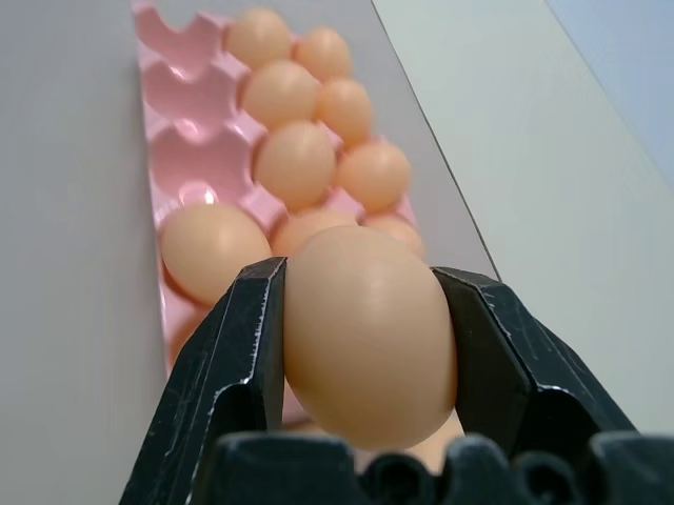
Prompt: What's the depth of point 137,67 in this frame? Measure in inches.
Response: roughly 10.2 in

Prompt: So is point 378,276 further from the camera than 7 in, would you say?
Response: no

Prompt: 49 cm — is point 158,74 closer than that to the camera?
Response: yes

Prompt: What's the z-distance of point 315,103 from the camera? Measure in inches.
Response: roughly 10.2 in

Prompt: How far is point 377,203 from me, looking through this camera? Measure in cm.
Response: roughly 24.4 cm

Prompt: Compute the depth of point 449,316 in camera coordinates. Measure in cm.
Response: roughly 8.5 cm

